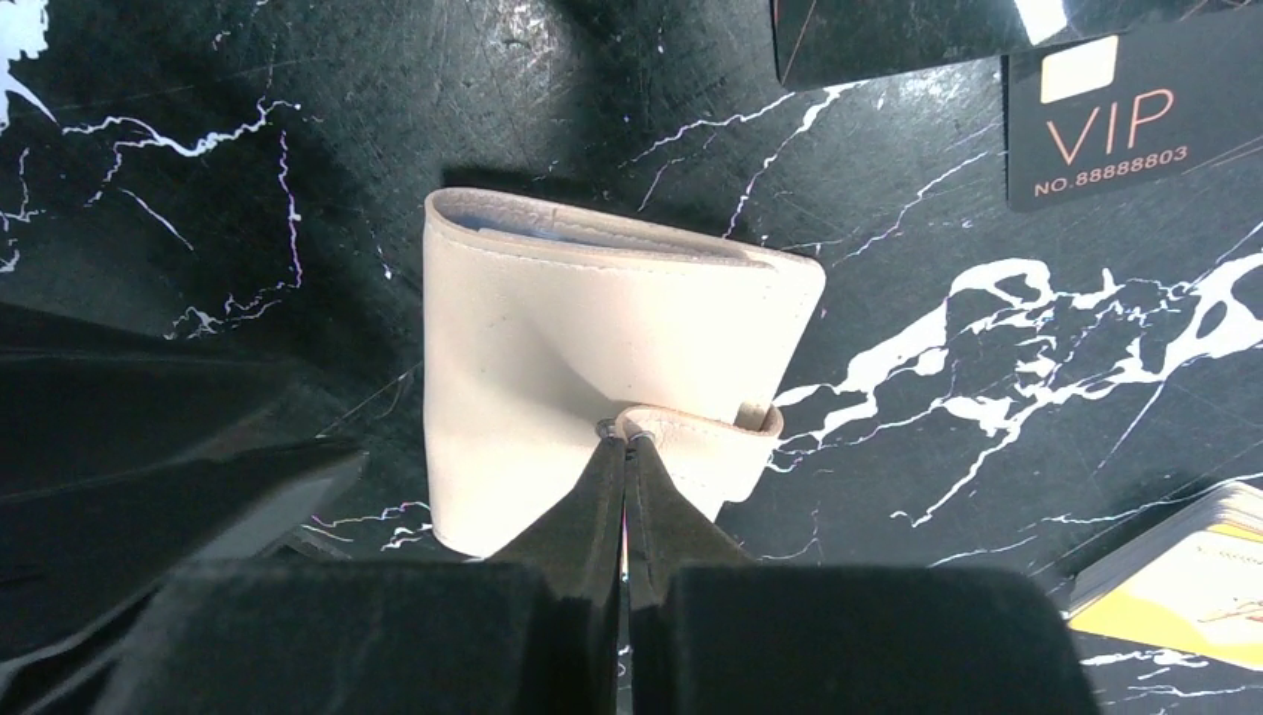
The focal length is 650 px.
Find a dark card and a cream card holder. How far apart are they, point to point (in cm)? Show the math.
Dark card: at (1134, 105), depth ≈ 11.3 cm
Cream card holder: at (615, 319), depth ≈ 13.4 cm
Difference across the image ≈ 9.9 cm
Depth difference = 13.4 − 11.3 = 2.1 cm
Distance = √(difference across the image² + depth difference²) = √(9.9² + 2.1²) = 10.1 cm
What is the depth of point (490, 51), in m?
0.113
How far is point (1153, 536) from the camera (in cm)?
18.7
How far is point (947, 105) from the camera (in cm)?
11.6
